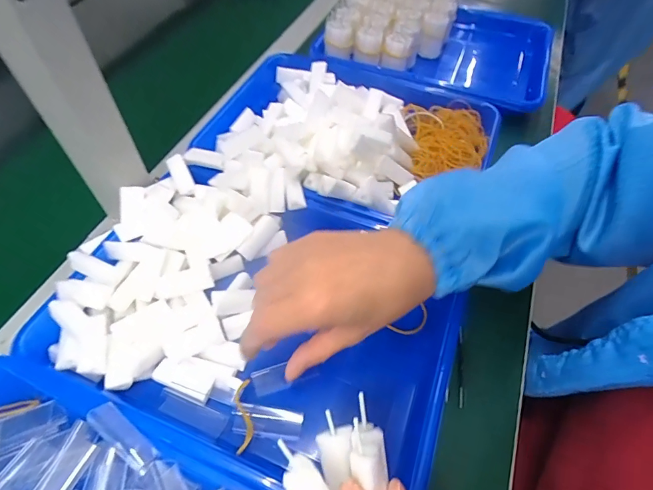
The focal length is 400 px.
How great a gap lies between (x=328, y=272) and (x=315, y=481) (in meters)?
0.116

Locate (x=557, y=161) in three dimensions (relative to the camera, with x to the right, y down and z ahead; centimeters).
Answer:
(17.6, -6.4, 30.2)

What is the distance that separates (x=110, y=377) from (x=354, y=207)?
0.264 meters

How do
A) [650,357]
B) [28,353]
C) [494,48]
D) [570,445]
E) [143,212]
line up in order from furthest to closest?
[494,48] > [143,212] > [28,353] > [570,445] > [650,357]

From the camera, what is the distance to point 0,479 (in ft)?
0.857

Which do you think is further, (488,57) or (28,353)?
(488,57)

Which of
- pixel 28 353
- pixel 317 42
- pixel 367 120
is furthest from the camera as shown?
pixel 317 42

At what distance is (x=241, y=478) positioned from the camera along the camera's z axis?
0.880ft

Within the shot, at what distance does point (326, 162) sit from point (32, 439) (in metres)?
0.329

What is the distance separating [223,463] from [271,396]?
0.060m

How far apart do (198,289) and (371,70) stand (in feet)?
1.303

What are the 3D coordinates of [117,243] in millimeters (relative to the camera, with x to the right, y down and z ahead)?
(-191, -2, 362)

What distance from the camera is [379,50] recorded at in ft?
1.848

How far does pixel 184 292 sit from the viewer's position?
0.350 m

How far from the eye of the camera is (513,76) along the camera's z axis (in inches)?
28.86

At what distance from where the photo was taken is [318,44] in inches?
22.27

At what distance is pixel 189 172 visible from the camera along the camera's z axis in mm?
431

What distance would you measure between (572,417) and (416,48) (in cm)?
54.3

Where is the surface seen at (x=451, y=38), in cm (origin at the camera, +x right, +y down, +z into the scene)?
(22.2, -36.5, 70.3)

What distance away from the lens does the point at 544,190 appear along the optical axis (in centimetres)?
28.0

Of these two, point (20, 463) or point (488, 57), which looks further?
point (488, 57)

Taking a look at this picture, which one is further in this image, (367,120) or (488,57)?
(488,57)

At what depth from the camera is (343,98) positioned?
1.566 ft
